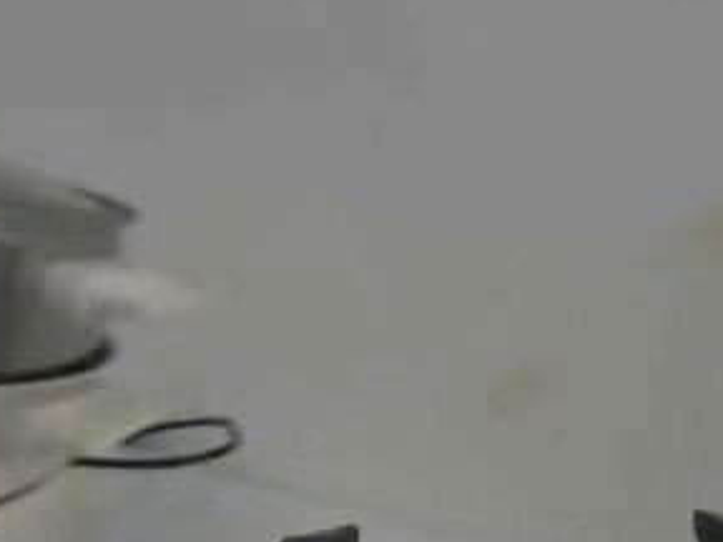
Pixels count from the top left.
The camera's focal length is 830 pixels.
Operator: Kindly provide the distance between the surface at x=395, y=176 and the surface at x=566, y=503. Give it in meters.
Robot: Around 0.319 meters.
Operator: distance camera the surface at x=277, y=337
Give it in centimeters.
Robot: Around 73.1 centimeters.
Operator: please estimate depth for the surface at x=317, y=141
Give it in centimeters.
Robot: Around 72.5 centimeters.
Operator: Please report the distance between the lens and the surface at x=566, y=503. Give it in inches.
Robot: Around 27.4 inches.
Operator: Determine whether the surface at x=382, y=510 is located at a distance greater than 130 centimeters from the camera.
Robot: No.
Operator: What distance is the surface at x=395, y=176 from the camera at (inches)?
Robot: Around 28.2 inches.
